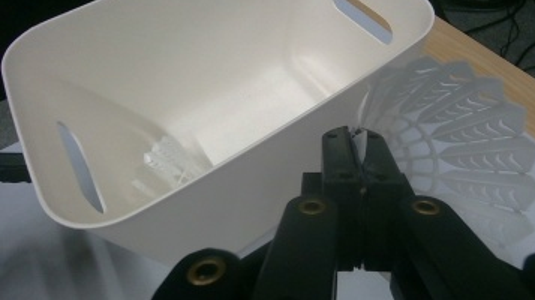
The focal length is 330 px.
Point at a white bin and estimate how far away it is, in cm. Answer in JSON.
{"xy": [218, 59], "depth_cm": 34.3}
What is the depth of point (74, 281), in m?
0.274
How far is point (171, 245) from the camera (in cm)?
19.6
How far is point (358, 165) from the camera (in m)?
0.091
